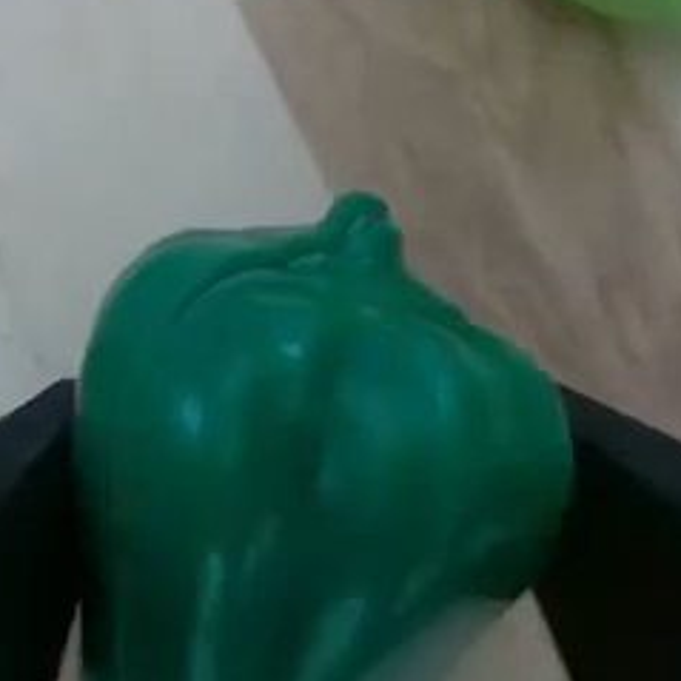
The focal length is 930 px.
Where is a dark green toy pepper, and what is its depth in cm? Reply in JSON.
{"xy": [312, 477], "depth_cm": 7.4}
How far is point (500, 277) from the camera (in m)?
0.119
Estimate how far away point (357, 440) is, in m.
0.074
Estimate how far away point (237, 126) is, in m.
0.125
